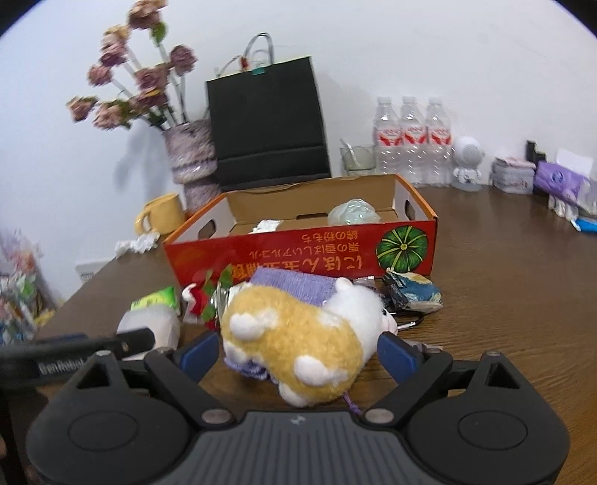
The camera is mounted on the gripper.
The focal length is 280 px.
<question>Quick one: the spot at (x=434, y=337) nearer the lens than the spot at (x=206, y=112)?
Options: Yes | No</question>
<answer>Yes</answer>
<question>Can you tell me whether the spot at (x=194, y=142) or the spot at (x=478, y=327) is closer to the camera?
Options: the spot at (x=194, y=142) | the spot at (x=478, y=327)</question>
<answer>the spot at (x=478, y=327)</answer>
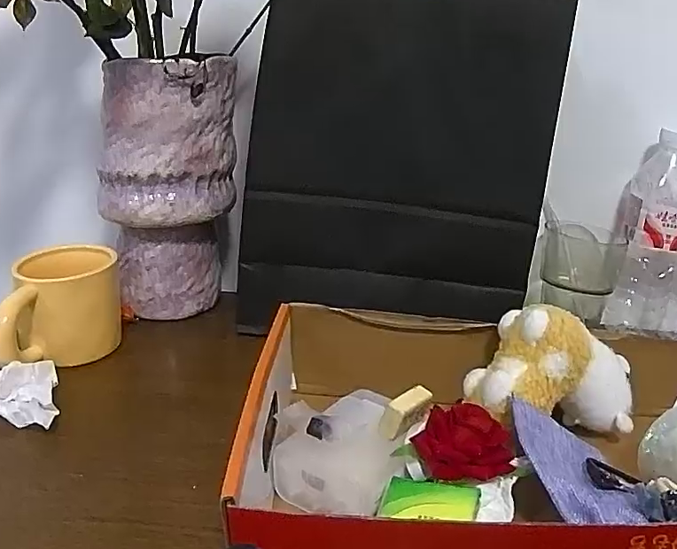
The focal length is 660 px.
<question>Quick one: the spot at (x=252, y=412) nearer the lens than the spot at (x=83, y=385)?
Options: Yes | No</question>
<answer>Yes</answer>
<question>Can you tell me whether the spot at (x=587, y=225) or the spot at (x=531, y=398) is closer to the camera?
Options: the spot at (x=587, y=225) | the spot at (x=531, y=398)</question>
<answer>the spot at (x=531, y=398)</answer>
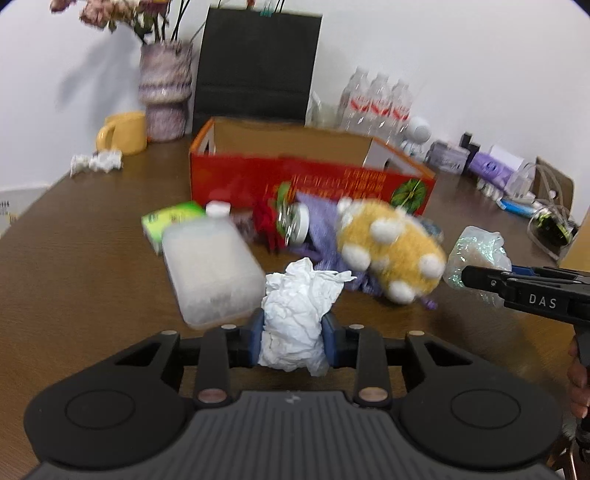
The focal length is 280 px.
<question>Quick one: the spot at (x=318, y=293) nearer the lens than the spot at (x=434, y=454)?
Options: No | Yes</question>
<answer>No</answer>
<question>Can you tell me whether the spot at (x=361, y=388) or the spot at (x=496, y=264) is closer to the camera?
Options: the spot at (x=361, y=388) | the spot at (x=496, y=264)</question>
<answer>the spot at (x=361, y=388)</answer>
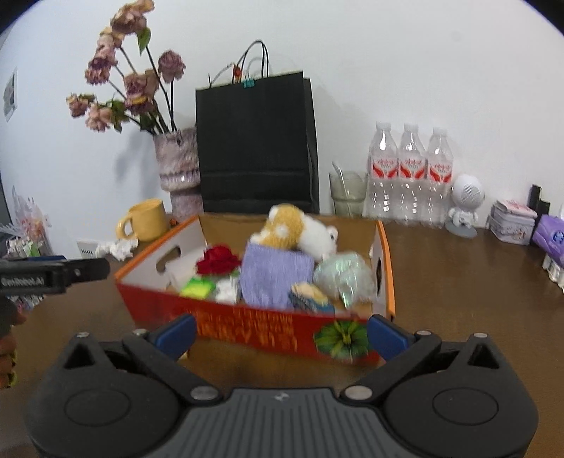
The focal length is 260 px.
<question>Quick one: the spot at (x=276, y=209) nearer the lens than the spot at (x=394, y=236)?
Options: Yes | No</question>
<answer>Yes</answer>
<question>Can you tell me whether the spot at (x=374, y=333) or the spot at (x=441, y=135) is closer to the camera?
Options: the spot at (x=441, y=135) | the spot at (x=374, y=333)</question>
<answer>the spot at (x=374, y=333)</answer>
